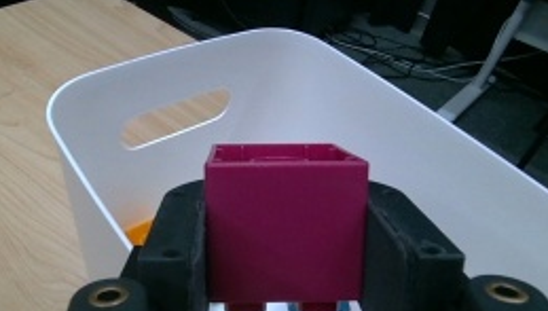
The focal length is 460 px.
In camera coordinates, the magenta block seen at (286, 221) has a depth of 0.090 m.
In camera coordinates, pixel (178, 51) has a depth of 0.264 m.
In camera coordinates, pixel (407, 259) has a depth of 0.073 m.
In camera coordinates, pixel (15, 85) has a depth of 0.442 m.
